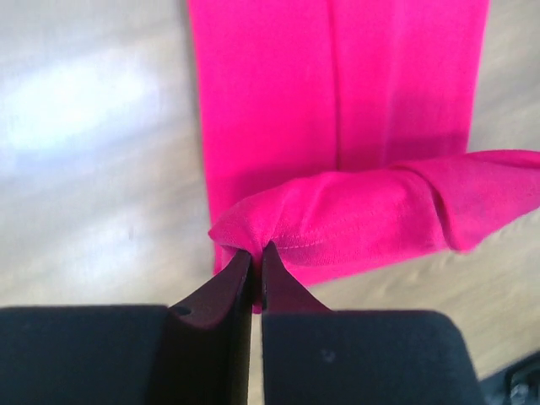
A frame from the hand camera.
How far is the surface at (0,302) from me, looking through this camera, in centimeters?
About 21.5cm
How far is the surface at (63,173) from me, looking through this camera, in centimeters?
About 19.8cm
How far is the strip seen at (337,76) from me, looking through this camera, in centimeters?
About 21.7cm
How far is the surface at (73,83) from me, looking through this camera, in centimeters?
About 18.4cm
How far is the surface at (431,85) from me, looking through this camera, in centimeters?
About 23.9cm
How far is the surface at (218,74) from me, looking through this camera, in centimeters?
About 19.9cm
